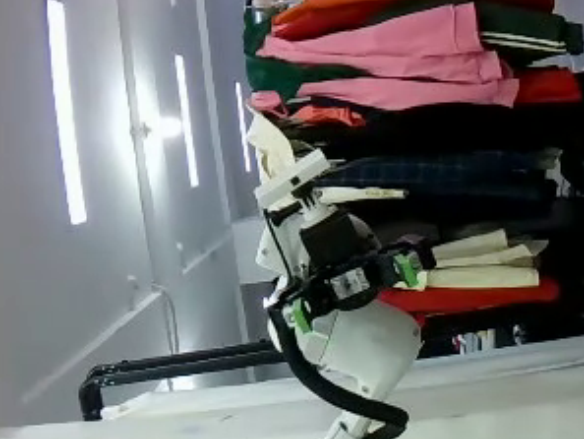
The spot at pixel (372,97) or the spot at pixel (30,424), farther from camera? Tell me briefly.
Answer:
The spot at pixel (30,424).
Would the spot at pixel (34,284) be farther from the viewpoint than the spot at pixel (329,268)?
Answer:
Yes
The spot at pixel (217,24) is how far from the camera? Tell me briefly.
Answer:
5.7 m, roughly.
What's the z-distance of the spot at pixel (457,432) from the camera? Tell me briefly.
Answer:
I'd estimate 1.8 m.
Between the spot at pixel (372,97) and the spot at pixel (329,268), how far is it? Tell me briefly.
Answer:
Roughly 1.2 m in a straight line.
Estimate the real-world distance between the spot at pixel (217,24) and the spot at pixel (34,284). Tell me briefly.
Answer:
Around 3.6 m.
